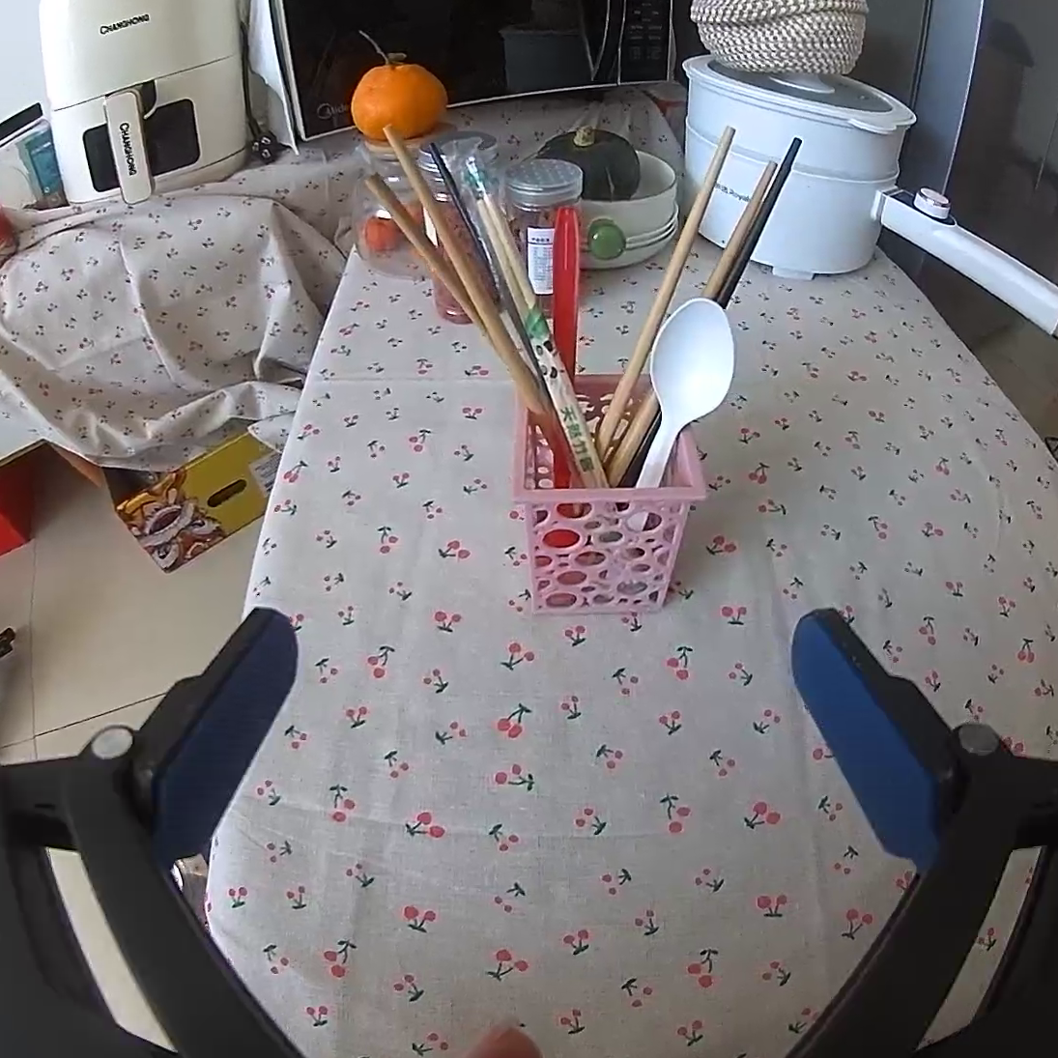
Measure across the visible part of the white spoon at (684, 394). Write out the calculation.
Actual size ≈ 2.9 cm
Edge pixels: (654, 391), (722, 399)
Size in pixels = √((722 - 654)² + (399 - 391)²) = 68 px
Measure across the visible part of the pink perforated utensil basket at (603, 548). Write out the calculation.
Actual size ≈ 7.0 cm
Edge pixels: (519, 509), (685, 526)
Size in pixels = √((685 - 519)² + (526 - 509)²) = 167 px
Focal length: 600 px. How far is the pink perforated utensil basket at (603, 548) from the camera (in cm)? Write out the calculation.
Distance from the camera = focal length × actual size / size in pixels = 600 × 7.0 / 167 = 25.1 cm
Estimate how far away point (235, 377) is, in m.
0.625
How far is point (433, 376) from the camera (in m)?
0.425
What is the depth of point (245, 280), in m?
0.557
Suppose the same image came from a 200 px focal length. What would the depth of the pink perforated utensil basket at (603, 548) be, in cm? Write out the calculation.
Distance from the camera = focal length × actual size / size in pixels = 200 × 7.0 / 167 = 8.4 cm
